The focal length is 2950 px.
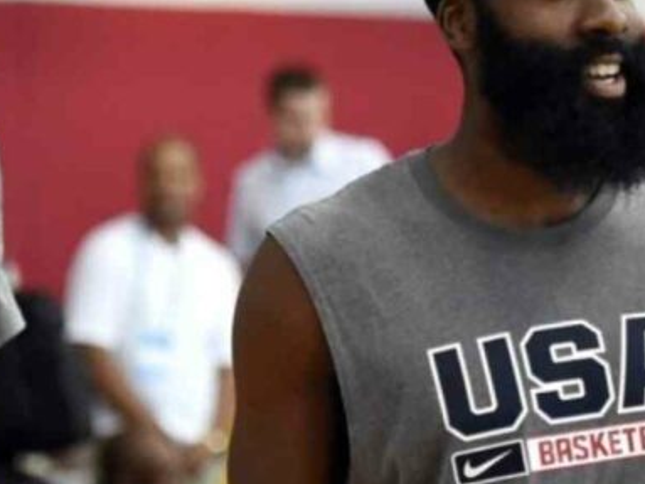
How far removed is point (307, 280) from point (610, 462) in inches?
14.9

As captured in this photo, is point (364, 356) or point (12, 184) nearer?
point (364, 356)

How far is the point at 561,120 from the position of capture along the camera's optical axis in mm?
3157

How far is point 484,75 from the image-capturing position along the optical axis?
324 centimetres

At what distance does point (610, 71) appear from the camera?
3.17 meters

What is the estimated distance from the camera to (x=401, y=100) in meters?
15.0

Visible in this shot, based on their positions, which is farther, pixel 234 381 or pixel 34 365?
pixel 34 365

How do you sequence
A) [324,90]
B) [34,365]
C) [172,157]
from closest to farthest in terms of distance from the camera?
[34,365] → [172,157] → [324,90]

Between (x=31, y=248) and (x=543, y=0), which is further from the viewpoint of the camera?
(x=31, y=248)

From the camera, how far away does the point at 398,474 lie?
10.4 ft

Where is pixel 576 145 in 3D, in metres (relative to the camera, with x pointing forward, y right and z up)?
(3.17, 0.27, 0.10)

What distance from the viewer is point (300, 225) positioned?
3.24m

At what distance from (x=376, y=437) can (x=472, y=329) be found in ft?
0.51

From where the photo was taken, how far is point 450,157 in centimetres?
331

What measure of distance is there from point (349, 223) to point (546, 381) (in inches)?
11.4

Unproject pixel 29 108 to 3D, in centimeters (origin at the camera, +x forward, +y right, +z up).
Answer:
(1367, -136, 62)

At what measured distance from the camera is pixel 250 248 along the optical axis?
12.0 m

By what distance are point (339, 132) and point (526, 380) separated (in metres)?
11.7

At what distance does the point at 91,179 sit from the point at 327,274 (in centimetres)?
1071

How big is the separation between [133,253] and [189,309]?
280mm

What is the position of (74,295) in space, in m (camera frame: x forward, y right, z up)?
(10.53, -0.88, -0.19)

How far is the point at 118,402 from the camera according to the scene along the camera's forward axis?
987 centimetres

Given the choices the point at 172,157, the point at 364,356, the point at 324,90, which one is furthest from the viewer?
the point at 324,90
